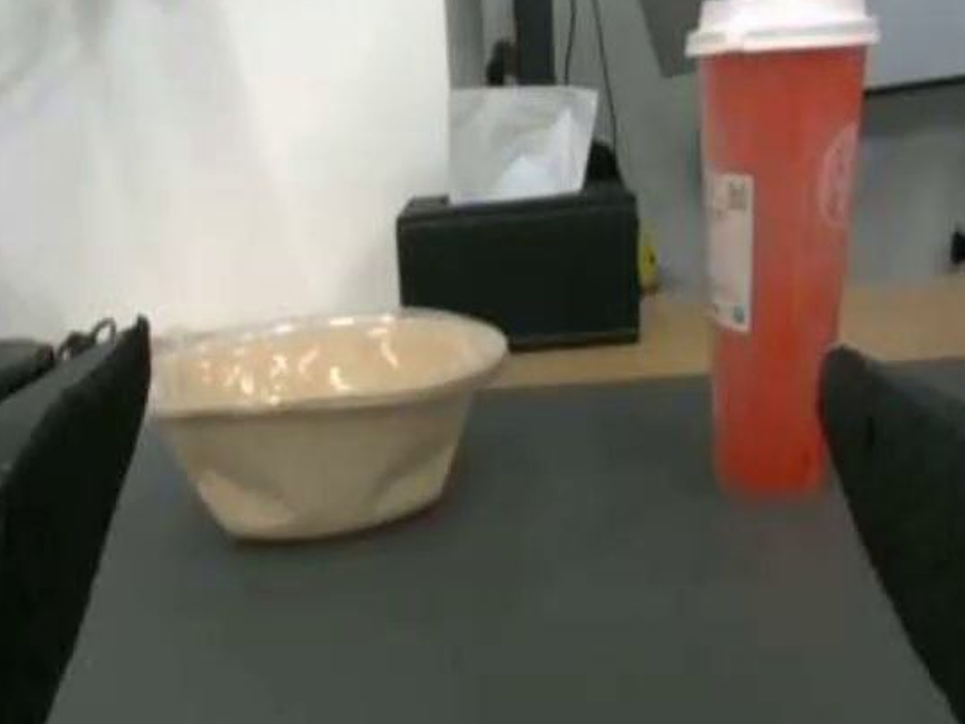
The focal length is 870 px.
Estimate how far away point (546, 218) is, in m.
0.708
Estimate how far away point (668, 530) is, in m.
0.447
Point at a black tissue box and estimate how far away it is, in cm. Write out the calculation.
Position in the image: (543, 270)
Endpoints: (399, 279), (638, 260)
Size in the image = √((638 − 399)² + (279 − 260)²) = 240 px
Physical size ≈ 19.6 cm
Depth = focal length × physical size ÷ size in the image = 870 × 19.6 ÷ 240 = 71.0 cm
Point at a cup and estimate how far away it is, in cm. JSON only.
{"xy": [782, 50], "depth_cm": 39.6}
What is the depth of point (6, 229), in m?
0.935
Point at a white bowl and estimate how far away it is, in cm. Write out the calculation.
Position in the image: (311, 430)
Endpoints: (170, 442), (466, 413)
Size in the image = √((466 − 170)² + (442 − 413)²) = 297 px
Physical size ≈ 15.5 cm
Depth = focal length × physical size ÷ size in the image = 870 × 15.5 ÷ 297 = 45.4 cm
